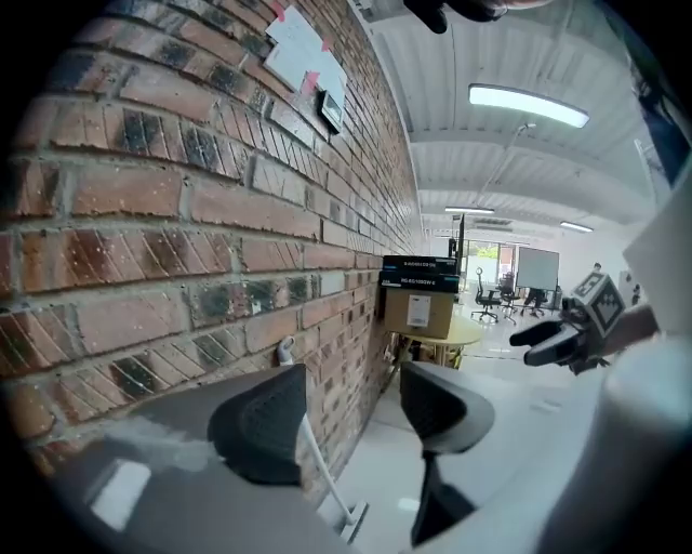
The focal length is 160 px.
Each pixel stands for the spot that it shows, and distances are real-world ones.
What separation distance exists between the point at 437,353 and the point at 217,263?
1418 mm

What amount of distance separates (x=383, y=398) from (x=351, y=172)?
4.773ft

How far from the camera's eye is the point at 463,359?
165.2cm

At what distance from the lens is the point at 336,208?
385 millimetres

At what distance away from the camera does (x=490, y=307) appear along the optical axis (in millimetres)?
3076

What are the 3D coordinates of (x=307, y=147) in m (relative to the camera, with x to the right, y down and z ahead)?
(-0.083, -0.263, 0.260)

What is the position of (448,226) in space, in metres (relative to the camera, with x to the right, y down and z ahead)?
(2.628, -1.529, 3.930)

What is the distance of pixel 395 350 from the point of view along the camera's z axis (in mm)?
1516

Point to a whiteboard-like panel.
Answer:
(537, 267)

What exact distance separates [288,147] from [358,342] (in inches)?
24.33

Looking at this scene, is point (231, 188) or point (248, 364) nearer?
point (231, 188)

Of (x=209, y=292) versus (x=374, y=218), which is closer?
(x=209, y=292)

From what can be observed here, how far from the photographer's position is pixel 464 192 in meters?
2.829

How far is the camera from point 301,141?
0.794 ft

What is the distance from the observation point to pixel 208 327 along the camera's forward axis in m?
0.156

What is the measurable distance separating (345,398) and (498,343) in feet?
9.068

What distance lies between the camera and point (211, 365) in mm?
156

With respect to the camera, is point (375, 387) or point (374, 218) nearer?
point (374, 218)
